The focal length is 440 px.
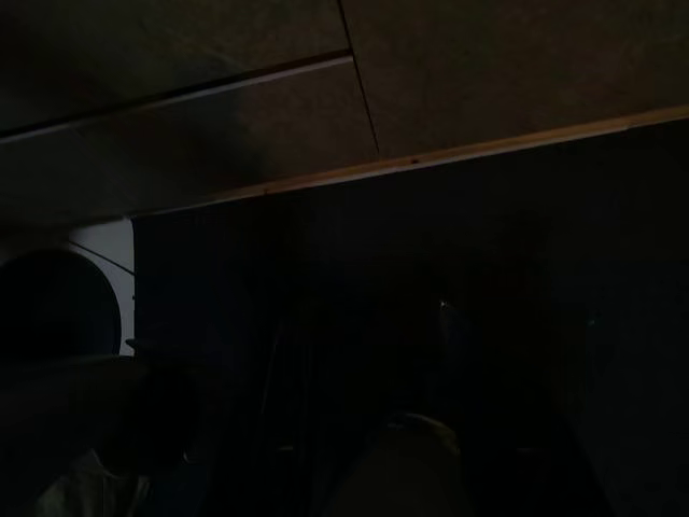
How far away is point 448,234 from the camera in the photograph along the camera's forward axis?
609 mm

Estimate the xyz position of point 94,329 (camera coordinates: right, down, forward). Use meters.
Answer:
(-0.422, 0.131, 0.730)

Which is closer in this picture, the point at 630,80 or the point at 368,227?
the point at 630,80

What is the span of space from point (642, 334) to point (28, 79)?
70.9cm

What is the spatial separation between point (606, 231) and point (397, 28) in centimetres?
40.4

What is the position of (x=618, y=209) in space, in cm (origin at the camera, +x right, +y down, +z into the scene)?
(36.0, -5.5, 57.2)

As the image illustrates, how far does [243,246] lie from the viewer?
70.5 centimetres

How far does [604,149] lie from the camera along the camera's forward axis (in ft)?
1.920

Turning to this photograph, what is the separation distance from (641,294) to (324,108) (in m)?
0.460

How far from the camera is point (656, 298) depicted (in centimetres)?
55.0

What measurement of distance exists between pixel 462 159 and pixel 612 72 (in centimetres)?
21.4

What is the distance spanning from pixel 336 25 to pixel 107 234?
60.9 cm

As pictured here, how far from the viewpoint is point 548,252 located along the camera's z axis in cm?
58.2

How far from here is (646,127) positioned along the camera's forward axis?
58.2 cm

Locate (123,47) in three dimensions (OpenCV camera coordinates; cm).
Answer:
(-17.3, -15.8, 33.9)

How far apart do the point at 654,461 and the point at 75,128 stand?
742 mm

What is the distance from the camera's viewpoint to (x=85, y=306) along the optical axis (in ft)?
2.421

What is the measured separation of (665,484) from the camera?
1.685ft

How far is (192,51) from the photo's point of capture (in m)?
0.351

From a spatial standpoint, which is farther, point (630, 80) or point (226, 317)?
point (226, 317)
